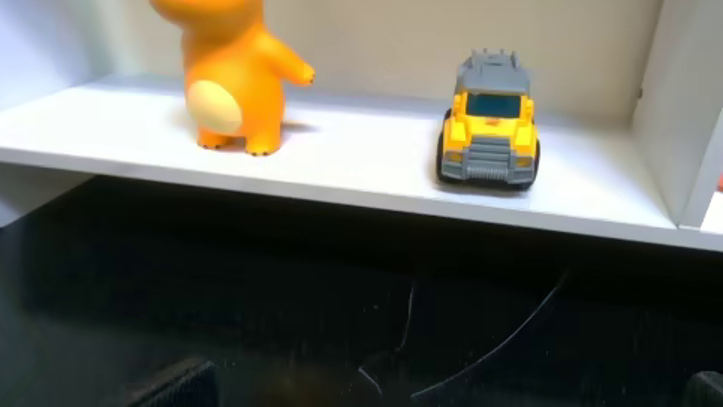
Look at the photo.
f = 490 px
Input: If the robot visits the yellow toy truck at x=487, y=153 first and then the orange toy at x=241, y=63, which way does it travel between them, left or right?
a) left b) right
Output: a) left
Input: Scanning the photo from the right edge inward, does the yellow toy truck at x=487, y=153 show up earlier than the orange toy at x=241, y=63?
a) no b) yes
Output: b) yes
